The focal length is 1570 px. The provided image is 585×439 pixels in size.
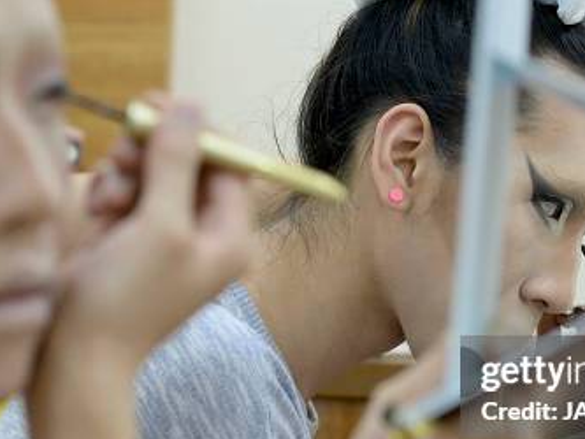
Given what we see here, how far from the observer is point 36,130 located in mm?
541

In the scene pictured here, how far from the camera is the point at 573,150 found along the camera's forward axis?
3.56 feet

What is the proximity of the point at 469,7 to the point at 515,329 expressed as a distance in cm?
28

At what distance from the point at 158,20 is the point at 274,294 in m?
1.69

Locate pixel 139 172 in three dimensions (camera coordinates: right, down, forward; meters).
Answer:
(-0.06, -0.02, 0.57)

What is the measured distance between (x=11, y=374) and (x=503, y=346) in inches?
9.3

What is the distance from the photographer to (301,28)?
276cm

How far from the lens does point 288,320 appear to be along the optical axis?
1139mm

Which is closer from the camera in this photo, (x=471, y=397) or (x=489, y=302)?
(x=489, y=302)

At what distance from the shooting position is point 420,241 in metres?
1.11

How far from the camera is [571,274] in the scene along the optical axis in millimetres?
1106

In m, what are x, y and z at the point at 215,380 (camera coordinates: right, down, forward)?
(-0.05, 0.10, 1.02)

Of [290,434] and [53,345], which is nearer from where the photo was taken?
[53,345]

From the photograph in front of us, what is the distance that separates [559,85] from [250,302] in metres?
0.67

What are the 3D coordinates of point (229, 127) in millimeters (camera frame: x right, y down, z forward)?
(-111, -162, 2772)

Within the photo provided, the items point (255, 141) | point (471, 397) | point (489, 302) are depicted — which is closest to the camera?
point (489, 302)

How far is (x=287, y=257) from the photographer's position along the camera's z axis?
117 centimetres

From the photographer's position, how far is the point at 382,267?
1.14 m

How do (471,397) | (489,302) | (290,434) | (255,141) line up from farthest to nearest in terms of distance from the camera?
(255,141) → (290,434) → (471,397) → (489,302)

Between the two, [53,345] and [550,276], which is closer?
[53,345]

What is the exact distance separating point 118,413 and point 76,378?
19mm

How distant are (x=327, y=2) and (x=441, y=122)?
1656 millimetres

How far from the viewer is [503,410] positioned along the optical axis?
654 millimetres
